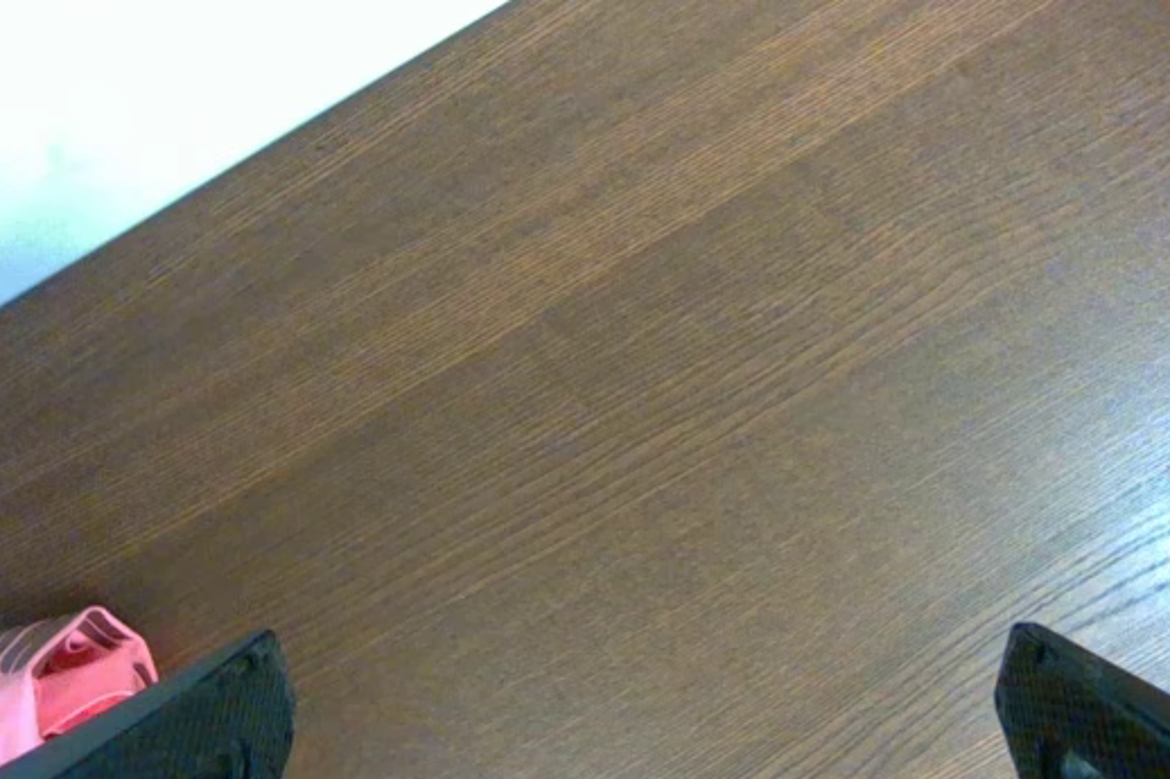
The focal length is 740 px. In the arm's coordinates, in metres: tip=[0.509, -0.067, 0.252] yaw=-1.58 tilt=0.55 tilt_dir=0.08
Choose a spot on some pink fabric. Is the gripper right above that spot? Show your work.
Pink fabric: at (23, 680)
Going straight down, the gripper lands at: (675, 529)
Gap right in the image ≈ -0.272 m
Gap up in the image ≈ -0.066 m
Image right, in the arm's axes = (cos(yaw), sin(yaw)) = (cos(-1.58), sin(-1.58)) = (-0.009, -1.000)
Image up, in the arm's axes = (-sin(yaw), cos(yaw)) = (1.000, -0.009)
Move = gap right × image right + gap up × image up = -0.272 × (-0.009, -1.000) + (-0.066) × (1.000, -0.009) = (-0.064, 0.273) m
New position = tip + move = (0.509, -0.067) + (-0.064, 0.273) = (0.445, 0.206) m
Distance to move = √((-0.064)² + 0.273²) = 0.280 m
Lined up (within 0.02 m)? 0.280 ≥ 0.02, so no
